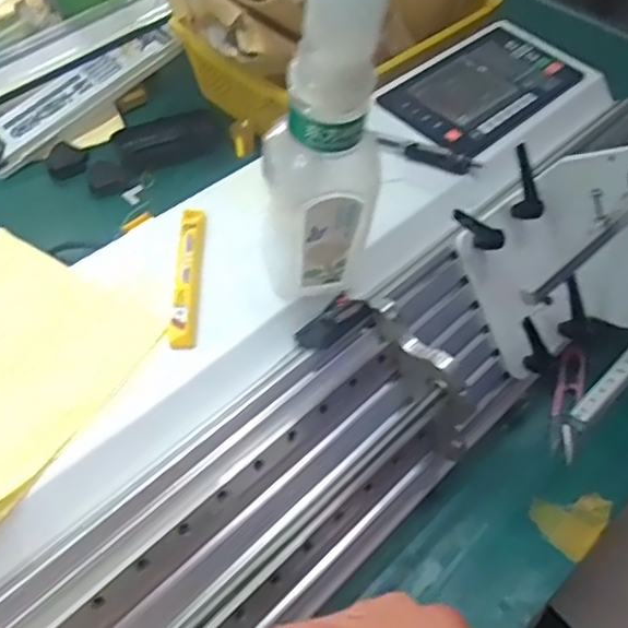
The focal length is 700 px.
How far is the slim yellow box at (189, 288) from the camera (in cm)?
43.0
